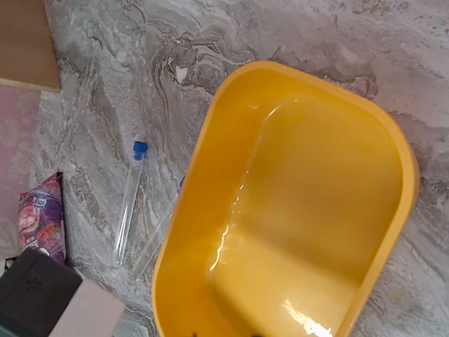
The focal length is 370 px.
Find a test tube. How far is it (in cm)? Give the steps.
Position in the image: (138, 146)
Endpoints: (116, 268), (141, 142)
Size in pixels = sqrt((141 - 116)^2 + (268 - 142)^2) = 128 px
Physical size ≈ 16.3 cm
Distance = focal length * physical size / size in pixels = 370 * 16.3 / 128 = 47.1 cm
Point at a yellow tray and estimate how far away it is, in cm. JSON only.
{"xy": [302, 182], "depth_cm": 31.0}
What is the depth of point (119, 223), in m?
0.470
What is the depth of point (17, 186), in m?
0.738
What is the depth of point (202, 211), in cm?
33.6
